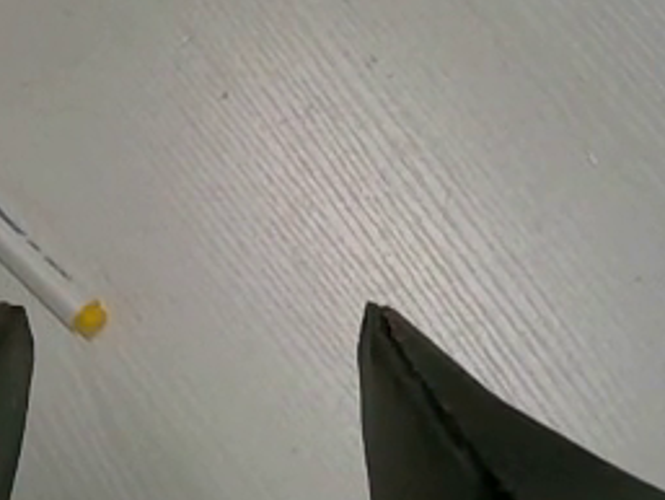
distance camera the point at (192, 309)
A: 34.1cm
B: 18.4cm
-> A
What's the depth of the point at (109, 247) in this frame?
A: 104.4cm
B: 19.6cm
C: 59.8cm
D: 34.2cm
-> D
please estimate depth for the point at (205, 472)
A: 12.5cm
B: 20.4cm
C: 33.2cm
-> C
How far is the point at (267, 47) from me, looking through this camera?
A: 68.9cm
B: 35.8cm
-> B
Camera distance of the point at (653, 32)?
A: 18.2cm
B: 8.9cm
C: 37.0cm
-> C
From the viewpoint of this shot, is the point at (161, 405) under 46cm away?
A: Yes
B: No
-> A
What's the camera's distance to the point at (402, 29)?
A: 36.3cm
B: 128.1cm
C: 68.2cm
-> A
